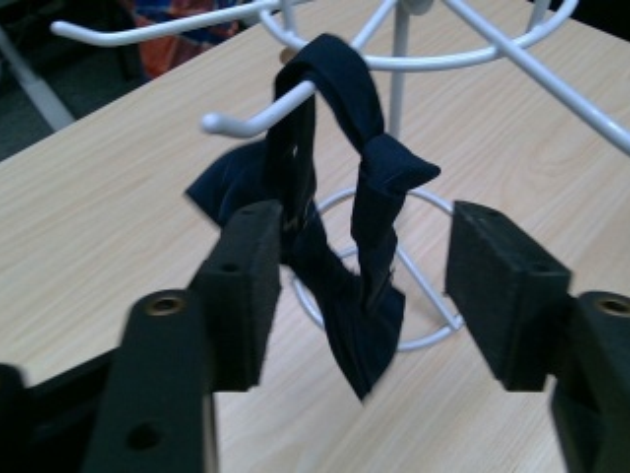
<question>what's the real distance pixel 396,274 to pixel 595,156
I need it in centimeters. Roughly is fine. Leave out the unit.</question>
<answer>21</answer>
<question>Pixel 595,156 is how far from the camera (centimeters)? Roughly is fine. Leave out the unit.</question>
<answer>35</answer>
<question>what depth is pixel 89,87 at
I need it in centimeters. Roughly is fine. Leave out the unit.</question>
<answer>145</answer>
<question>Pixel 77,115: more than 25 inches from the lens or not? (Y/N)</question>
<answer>Y</answer>
